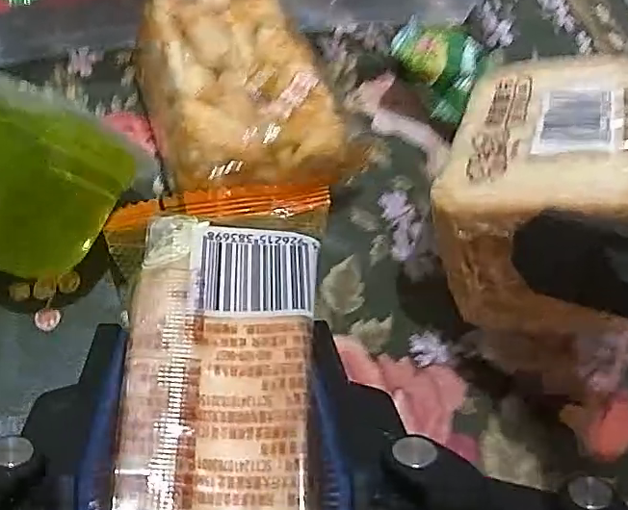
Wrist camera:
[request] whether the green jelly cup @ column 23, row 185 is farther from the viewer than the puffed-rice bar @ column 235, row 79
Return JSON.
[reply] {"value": false}
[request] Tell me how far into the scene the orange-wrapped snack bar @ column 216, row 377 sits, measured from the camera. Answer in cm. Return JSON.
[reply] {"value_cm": 10.2}
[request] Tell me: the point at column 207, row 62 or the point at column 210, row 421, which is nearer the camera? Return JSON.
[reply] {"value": "point at column 210, row 421"}
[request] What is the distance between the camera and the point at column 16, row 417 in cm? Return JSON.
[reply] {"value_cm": 11.8}
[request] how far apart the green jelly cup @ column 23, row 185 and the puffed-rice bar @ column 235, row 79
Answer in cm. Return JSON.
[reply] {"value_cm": 6.4}
